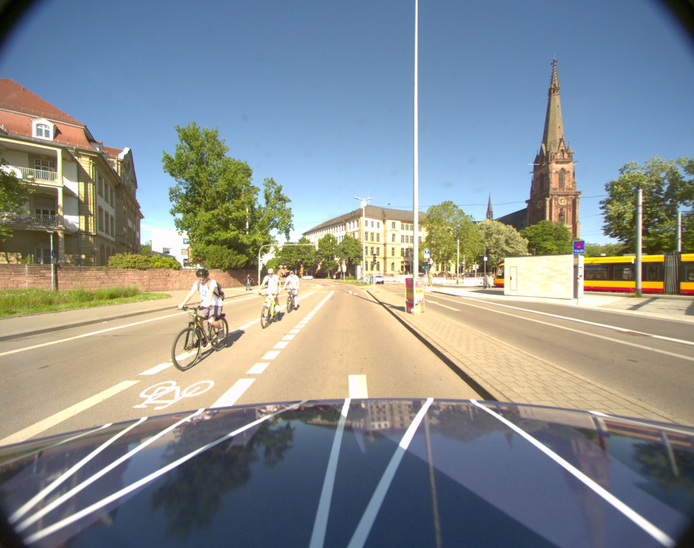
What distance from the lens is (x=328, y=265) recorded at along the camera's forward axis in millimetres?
77711

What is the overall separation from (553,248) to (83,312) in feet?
311

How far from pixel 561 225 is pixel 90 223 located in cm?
10689

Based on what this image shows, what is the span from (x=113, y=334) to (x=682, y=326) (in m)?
18.2

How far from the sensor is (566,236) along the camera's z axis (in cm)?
7593

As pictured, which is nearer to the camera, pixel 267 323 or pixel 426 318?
pixel 267 323

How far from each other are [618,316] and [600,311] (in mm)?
1206

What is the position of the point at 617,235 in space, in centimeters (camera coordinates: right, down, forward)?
(4473, -682, 4055)

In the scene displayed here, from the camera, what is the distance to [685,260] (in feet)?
59.7

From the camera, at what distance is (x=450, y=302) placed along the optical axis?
14.7m

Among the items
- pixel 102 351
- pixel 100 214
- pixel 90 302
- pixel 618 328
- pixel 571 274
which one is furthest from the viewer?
pixel 100 214

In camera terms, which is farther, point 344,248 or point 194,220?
point 344,248

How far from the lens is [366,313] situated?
1049 centimetres

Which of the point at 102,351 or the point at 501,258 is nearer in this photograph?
the point at 102,351

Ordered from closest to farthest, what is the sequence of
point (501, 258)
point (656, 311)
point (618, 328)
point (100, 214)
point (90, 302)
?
1. point (618, 328)
2. point (656, 311)
3. point (90, 302)
4. point (100, 214)
5. point (501, 258)

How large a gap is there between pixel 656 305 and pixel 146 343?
75.6 feet

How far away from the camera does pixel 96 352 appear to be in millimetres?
5836

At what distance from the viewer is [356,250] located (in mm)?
64733

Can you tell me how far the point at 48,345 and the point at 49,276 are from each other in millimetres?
17625

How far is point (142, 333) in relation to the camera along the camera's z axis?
782 cm

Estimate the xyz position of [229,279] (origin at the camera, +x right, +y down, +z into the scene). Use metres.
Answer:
(-14.62, 0.38, 29.87)

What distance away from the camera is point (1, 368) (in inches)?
193

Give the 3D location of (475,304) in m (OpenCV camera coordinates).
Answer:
(7.16, 1.58, 13.73)
